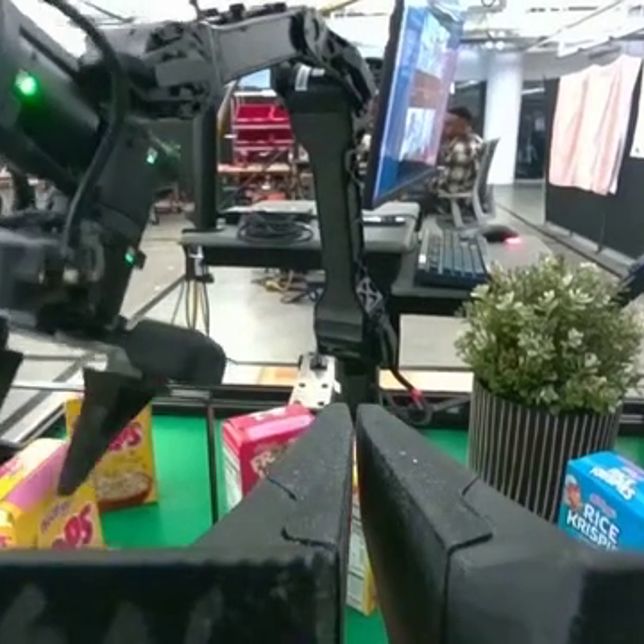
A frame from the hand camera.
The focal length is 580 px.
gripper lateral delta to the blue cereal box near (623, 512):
Right by 19.3 cm.
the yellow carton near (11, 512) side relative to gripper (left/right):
Left.
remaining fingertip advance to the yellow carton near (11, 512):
13.9 cm.
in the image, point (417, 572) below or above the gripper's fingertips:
Below.
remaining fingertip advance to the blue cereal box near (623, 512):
20.6 cm.
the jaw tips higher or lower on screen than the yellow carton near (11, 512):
Higher.
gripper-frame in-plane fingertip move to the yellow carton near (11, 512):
Left by 15.3 cm, then down by 12.8 cm.
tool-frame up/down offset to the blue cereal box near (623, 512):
Down by 17.8 cm.
